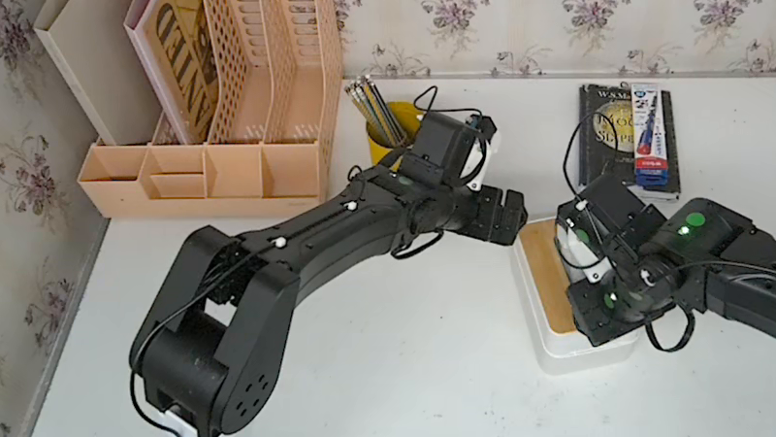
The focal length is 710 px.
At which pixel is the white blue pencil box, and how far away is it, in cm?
(650, 109), 114.4 cm
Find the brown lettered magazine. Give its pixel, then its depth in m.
(177, 16), 0.954 m
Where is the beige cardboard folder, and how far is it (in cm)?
(81, 17), 87.3 cm
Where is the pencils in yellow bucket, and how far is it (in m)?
(372, 108), 0.988 m
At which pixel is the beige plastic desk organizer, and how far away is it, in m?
(244, 28), 1.170 m
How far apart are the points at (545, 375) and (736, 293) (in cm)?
41.9
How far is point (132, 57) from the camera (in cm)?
89.8
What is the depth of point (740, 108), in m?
1.20
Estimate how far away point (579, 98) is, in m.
1.19
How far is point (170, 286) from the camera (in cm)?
52.0
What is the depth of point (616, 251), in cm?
64.3
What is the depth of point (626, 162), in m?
1.09
